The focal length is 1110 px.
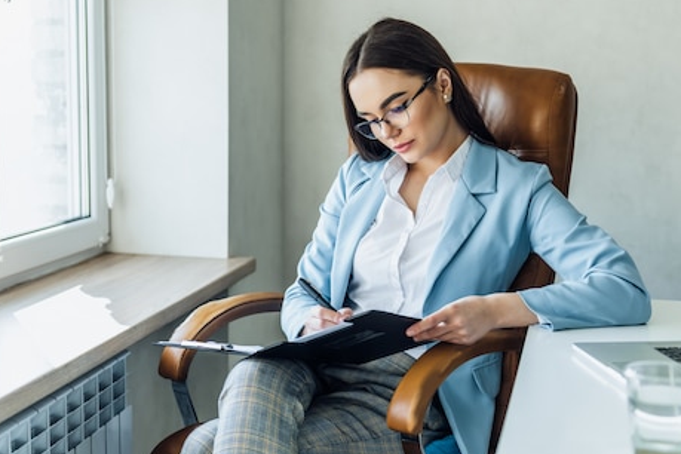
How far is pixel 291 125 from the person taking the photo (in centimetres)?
330

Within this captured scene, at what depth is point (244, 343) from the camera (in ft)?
10.3

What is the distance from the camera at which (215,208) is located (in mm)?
2818

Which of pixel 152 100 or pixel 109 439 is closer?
pixel 109 439

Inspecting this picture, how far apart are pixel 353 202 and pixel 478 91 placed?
0.35 metres

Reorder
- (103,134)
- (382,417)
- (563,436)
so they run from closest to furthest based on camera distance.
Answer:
(563,436)
(382,417)
(103,134)

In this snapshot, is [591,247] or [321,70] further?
[321,70]

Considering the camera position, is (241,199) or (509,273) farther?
(241,199)

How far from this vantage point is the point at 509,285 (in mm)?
2166

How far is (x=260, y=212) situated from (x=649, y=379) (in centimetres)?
202

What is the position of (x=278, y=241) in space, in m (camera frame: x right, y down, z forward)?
(-0.19, 0.04, 3.32)

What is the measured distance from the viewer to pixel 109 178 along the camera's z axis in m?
2.86

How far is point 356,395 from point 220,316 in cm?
34

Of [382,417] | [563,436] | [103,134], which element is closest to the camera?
[563,436]

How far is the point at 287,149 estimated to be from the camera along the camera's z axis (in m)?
3.31

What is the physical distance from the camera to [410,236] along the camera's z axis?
2160 millimetres

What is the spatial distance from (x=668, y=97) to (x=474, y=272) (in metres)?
1.26

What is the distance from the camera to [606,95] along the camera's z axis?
3.10 metres

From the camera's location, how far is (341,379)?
2.03 meters

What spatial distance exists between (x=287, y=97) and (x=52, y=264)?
39.0 inches

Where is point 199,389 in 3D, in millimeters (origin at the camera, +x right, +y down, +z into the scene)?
(-363, 418, 2843)

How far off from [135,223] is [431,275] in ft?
3.53

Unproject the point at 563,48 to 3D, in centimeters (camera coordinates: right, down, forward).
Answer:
(62, -50, 311)
